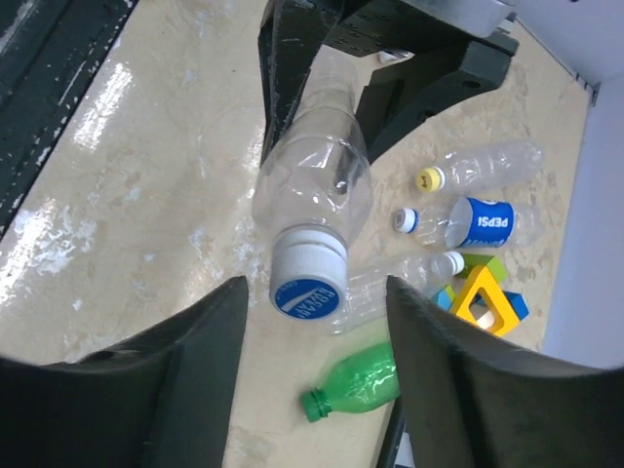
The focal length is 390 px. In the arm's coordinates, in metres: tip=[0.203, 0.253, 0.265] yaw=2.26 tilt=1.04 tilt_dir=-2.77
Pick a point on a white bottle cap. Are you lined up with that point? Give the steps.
White bottle cap: pixel (308, 265)
Spot straight below the gripper: (316, 286)
Offset right in the picture ≈ -0.007 m
Offset up in the picture ≈ 0.007 m
Picture right, in the arm's axes = (cos(yaw), sin(yaw)) = (cos(2.26), sin(2.26)) = (-0.636, 0.772)
Picture up, in the arm's axes = (-sin(yaw), cos(yaw)) = (-0.772, -0.636)
Move = offset right × picture right + offset up × picture up = -0.007 × (-0.636, 0.772) + 0.007 × (-0.772, -0.636) = (-0.001, -0.010) m
Goal = tip + move = (0.203, 0.253) + (-0.001, -0.010) = (0.202, 0.243) m
Length of the move = √((-0.001)² + (-0.010)²) = 0.010 m
Lined up (within 0.02 m)? 0.010 < 0.02, so yes
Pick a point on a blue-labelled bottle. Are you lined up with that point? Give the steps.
Blue-labelled bottle: pixel (455, 221)
Spot straight below the gripper: (316, 286)
Offset right in the picture ≈ 0.307 m
Offset up in the picture ≈ 0.069 m
Picture right, in the arm's axes = (cos(yaw), sin(yaw)) = (cos(2.26), sin(2.26)) = (-0.636, 0.772)
Picture up, in the arm's axes = (-sin(yaw), cos(yaw)) = (-0.772, -0.636)
Move = offset right × picture right + offset up × picture up = 0.307 × (-0.636, 0.772) + 0.069 × (-0.772, -0.636) = (-0.249, 0.193) m
Goal = tip + move = (0.203, 0.253) + (-0.249, 0.193) = (-0.046, 0.446) m
Length of the move = √((-0.249)² + 0.193²) = 0.315 m
Lined up (within 0.02 m)? 0.315 ≥ 0.02, so no
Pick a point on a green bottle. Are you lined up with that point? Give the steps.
Green bottle: pixel (363, 382)
Spot straight below the gripper: (316, 286)
Offset right in the picture ≈ 0.161 m
Offset up in the picture ≈ -0.108 m
Picture right, in the arm's axes = (cos(yaw), sin(yaw)) = (cos(2.26), sin(2.26)) = (-0.636, 0.772)
Picture up, in the arm's axes = (-sin(yaw), cos(yaw)) = (-0.772, -0.636)
Move = offset right × picture right + offset up × picture up = 0.161 × (-0.636, 0.772) + (-0.108) × (-0.772, -0.636) = (-0.019, 0.193) m
Goal = tip + move = (0.203, 0.253) + (-0.019, 0.193) = (0.184, 0.446) m
Length of the move = √((-0.019)² + 0.193²) = 0.194 m
Lined up (within 0.02 m)? 0.194 ≥ 0.02, so no
